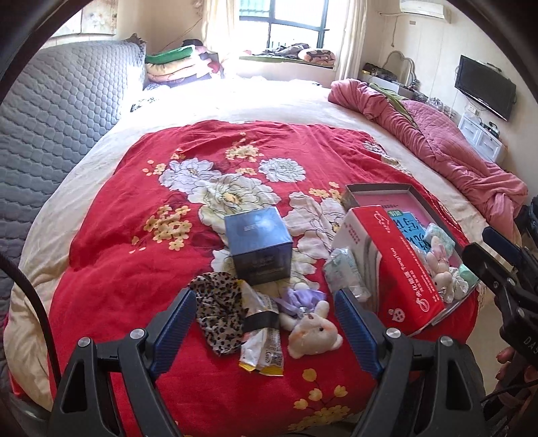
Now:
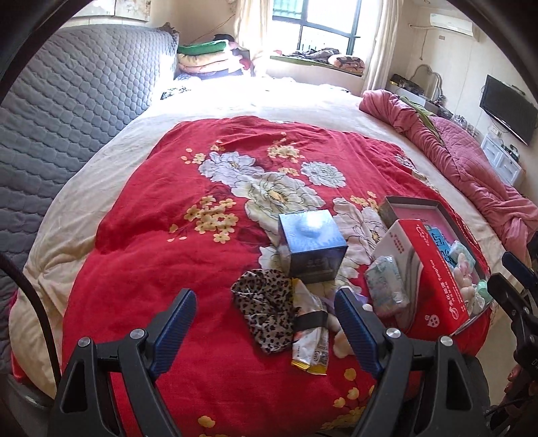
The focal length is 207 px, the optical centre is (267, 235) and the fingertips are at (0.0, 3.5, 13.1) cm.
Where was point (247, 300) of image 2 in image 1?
[198, 304]
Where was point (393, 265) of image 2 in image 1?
[348, 257]
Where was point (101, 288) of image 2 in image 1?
[74, 303]
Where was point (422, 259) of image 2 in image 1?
[380, 248]
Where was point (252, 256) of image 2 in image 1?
[205, 260]
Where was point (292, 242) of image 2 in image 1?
[235, 243]
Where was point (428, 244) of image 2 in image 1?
[388, 231]
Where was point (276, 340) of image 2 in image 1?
[227, 342]
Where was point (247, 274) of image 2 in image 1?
[196, 279]
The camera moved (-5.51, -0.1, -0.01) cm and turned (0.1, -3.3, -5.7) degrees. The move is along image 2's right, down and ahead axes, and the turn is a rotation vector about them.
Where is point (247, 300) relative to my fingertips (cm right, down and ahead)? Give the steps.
Match in image 1: (198, 304)
Lens distortion: too large to triangulate
Estimated depth ≈ 23.6 cm
Right of the camera ≈ -2.3 cm
Down from the camera ≈ 7.8 cm
Offset = (right, down, depth) − fingertips = (-2.3, 7.8, 23.6) − (0.0, 3.5, 13.1) = (-2.3, 4.3, 10.5) cm
Between the fingers? no
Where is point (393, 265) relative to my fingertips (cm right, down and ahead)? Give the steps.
Match in image 1: (348, 257)
Lens distortion: too large to triangulate
Estimated depth ≈ 23.3 cm
Right of the camera ≈ 16.6 cm
Down from the camera ≈ 3.9 cm
Offset = (right, down, depth) − fingertips = (16.6, 3.9, 23.3) − (0.0, 3.5, 13.1) = (16.6, 0.4, 10.2) cm
Between the fingers? no
